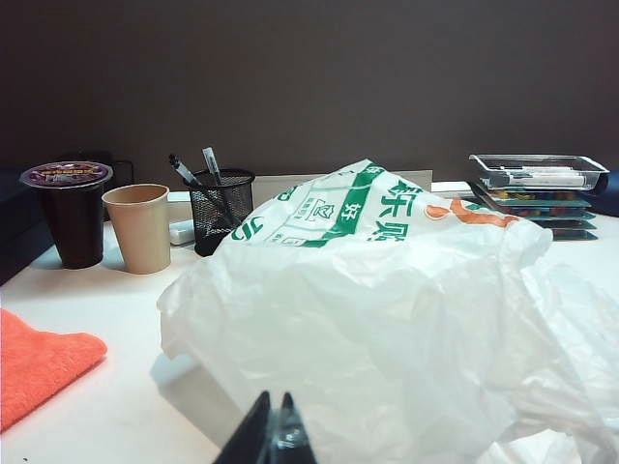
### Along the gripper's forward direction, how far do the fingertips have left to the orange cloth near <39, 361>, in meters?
0.195 m

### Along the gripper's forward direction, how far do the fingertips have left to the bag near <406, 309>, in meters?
0.141 m

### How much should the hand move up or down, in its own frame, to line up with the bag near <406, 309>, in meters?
down by 0.086 m

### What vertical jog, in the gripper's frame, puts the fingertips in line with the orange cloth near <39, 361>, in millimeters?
down by 185 mm

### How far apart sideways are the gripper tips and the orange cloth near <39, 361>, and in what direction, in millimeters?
left by 218 mm

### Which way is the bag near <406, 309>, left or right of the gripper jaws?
right

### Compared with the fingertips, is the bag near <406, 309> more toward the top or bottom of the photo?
top

